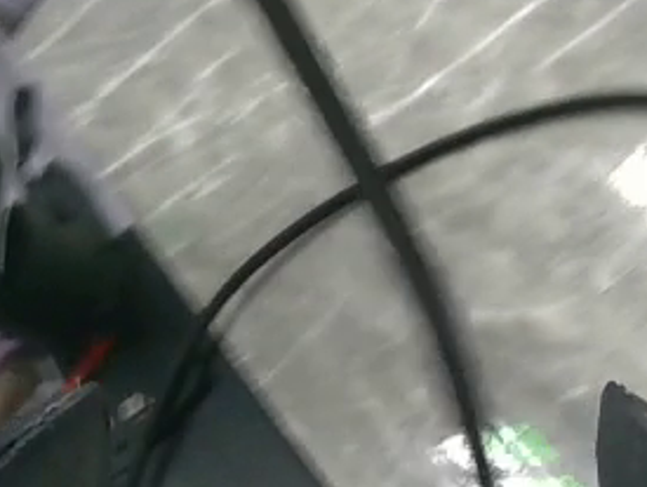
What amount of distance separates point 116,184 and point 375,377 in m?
0.218

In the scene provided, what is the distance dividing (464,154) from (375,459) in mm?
133

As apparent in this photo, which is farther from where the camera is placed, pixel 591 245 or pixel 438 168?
pixel 438 168

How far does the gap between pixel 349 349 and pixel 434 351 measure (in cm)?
4.2

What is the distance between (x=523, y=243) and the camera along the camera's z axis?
0.362m

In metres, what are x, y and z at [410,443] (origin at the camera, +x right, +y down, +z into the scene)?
(0.035, 0.079, 0.360)

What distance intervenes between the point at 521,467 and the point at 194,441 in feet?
0.528

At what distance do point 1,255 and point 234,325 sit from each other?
10.7 cm

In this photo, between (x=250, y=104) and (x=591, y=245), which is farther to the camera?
(x=250, y=104)

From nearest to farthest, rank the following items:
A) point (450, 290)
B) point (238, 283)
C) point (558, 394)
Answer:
point (558, 394)
point (450, 290)
point (238, 283)

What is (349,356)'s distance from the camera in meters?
0.392

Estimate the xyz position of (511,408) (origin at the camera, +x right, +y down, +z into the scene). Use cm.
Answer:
(7.0, 6.1, 33.9)

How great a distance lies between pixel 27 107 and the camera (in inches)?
23.69

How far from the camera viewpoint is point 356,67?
45.0 cm

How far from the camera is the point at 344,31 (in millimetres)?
463

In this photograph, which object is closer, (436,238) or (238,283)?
(436,238)

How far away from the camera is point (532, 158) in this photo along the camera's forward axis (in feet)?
1.226

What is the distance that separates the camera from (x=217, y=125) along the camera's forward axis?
49.4 centimetres

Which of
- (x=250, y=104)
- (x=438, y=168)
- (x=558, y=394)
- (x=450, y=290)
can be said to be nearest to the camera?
(x=558, y=394)

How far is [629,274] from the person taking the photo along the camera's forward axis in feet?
1.086

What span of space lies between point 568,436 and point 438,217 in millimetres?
112

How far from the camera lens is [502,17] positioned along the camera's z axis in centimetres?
40.9

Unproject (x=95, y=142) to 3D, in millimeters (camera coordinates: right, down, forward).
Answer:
(-132, -58, 553)
